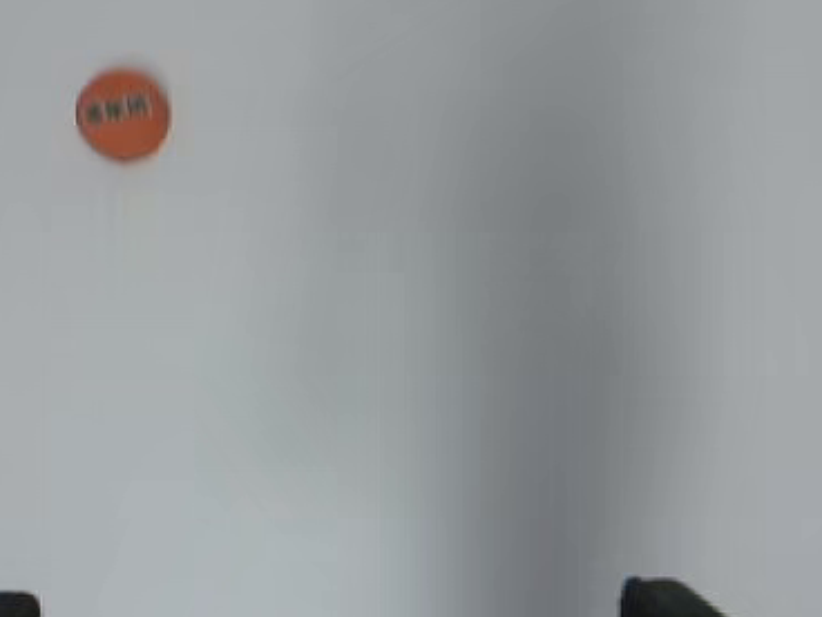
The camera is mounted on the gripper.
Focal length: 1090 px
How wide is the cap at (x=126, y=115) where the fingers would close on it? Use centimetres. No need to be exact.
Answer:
about 3 centimetres
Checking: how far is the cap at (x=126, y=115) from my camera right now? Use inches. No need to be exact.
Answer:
about 15 inches
